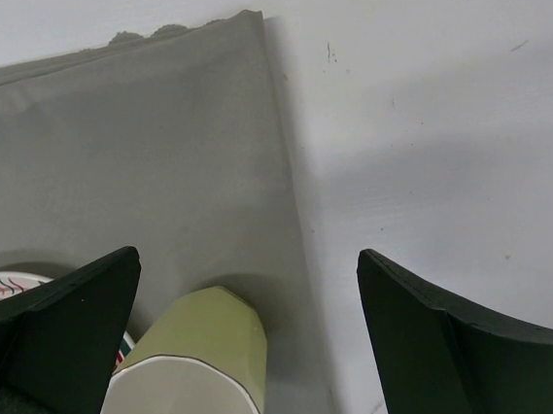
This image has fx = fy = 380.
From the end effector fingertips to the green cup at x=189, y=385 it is 3.1 in.
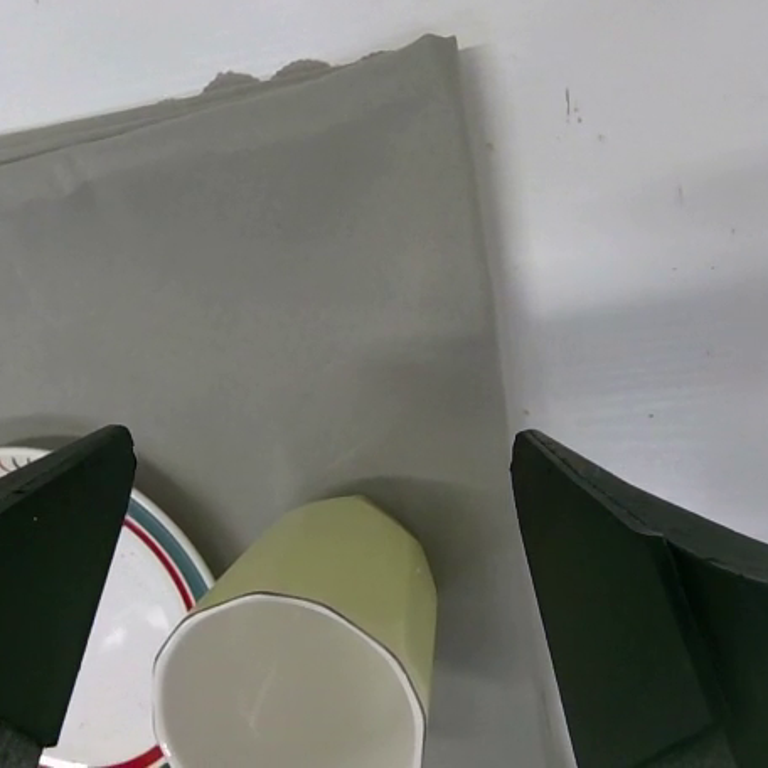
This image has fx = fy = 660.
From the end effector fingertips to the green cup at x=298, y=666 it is 3.2 in.
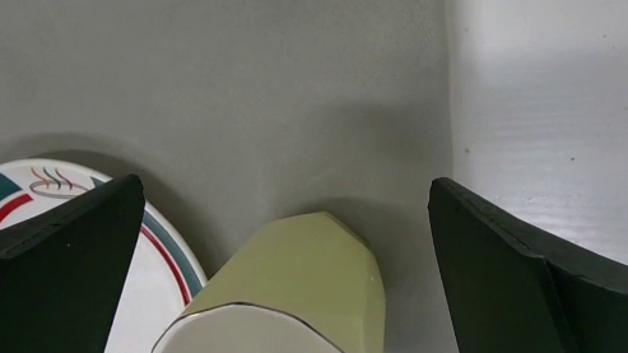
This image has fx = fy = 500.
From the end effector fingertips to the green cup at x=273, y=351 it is 2.4 in.
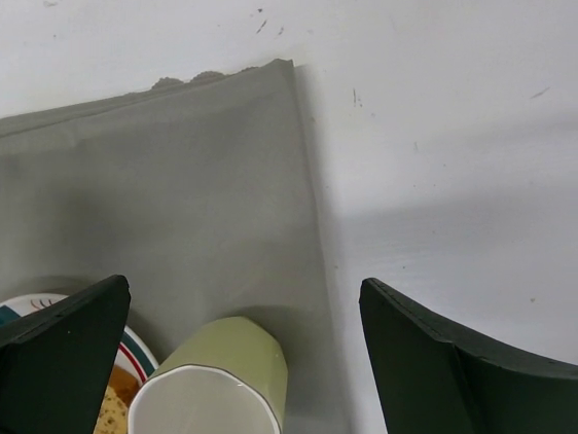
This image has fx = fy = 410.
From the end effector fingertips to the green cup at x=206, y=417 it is 4.0 in.
